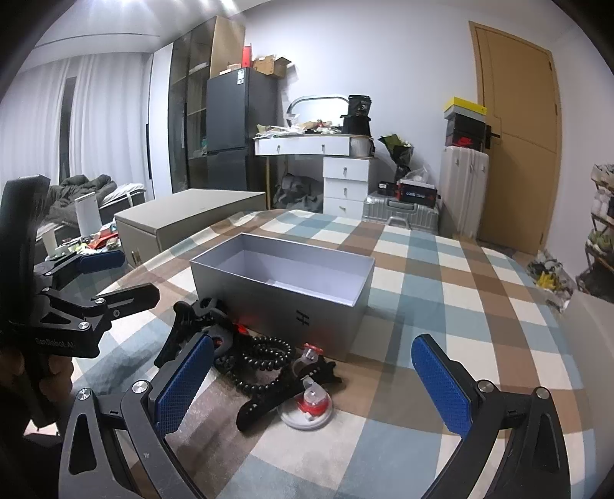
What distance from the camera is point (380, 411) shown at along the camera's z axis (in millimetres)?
156

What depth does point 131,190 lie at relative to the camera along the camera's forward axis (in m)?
1.286

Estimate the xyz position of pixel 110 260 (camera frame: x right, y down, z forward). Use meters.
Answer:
(-0.210, -0.006, 0.177)

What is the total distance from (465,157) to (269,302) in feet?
5.071

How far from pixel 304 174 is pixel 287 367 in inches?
86.60

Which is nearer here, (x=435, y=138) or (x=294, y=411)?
(x=294, y=411)

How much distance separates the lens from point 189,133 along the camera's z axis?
2.015 metres

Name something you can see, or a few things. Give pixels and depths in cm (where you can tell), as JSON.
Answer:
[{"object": "open grey box", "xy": [284, 294], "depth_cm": 19.6}, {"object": "beige drawer cabinet", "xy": [184, 223], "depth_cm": 45.5}, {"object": "black bead bracelet", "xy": [265, 357]}, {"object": "white disc", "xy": [311, 407], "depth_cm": 15.3}]

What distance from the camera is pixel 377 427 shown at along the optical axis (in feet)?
0.470

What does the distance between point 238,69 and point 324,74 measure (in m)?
0.780

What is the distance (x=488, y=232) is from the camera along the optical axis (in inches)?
65.43

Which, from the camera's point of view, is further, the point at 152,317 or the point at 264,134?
the point at 264,134

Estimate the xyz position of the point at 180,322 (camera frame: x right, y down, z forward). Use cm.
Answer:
(-13.6, 5.7, 21.0)

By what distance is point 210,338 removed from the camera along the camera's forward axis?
0.332 feet

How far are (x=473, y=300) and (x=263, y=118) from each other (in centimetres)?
223.4

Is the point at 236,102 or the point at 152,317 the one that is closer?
the point at 152,317

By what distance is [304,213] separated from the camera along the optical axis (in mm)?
633

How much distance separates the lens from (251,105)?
64.96 inches
